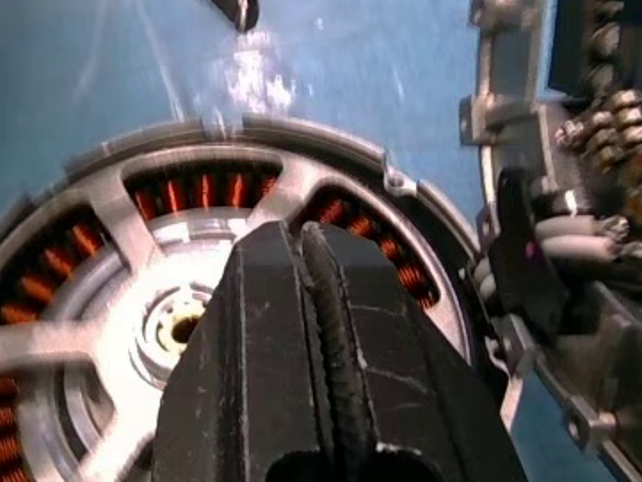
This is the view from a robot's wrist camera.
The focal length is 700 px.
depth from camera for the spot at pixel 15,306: Looks like 109 mm.
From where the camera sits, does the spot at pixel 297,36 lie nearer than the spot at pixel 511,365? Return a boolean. False
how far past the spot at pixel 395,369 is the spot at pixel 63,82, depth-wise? 119 mm more distance.
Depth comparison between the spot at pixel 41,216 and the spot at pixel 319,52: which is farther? The spot at pixel 319,52.
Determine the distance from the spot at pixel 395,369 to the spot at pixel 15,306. 70 mm or so.
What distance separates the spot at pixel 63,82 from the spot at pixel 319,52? The distance is about 72 mm.
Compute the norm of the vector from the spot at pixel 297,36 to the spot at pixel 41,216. Straight line: 105 mm.
